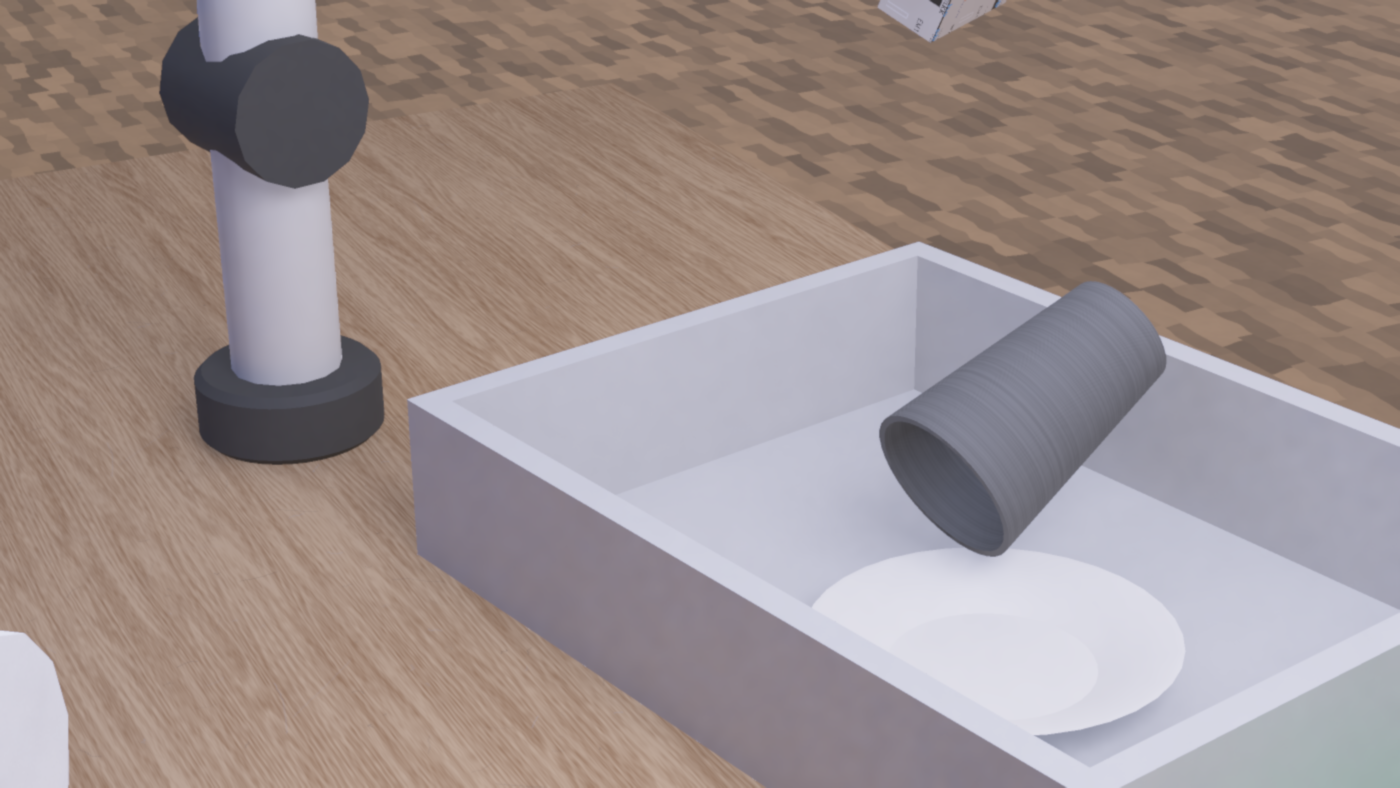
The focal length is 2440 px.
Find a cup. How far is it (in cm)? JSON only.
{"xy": [1022, 416], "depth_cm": 98.9}
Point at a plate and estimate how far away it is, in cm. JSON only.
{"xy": [1017, 632], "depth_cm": 99.3}
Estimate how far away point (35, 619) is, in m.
1.028
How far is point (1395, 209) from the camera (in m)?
3.799
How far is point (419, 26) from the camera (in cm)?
484.4
